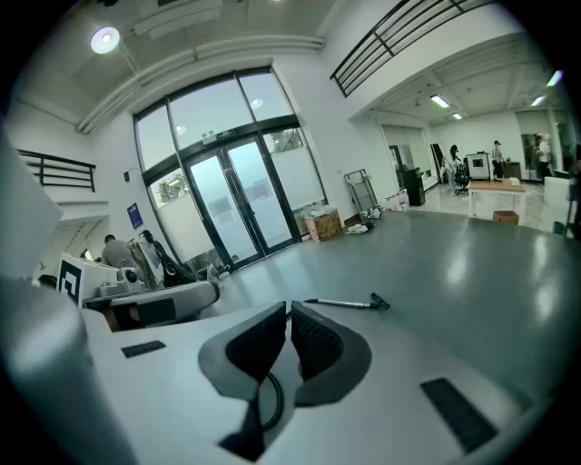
Is it point column 216, row 218 or point column 375, row 282 that's closer to the camera? -> point column 375, row 282
I need the depth offset of point column 367, row 173 relative to the wand at pixel column 338, row 304, please. Report lengths in m. Number only. -> 1.80
Find how much deeper point column 221, row 271 is than point column 382, row 272 in this image. Report lengths in m. Number only. -> 1.27
Next, the distance between point column 221, row 271 and the wand at pixel column 338, row 304. Report lengths in m. Number only. -> 2.28
camera to point column 315, row 243 distance pls
Report lengths in m. Number only. -> 2.59
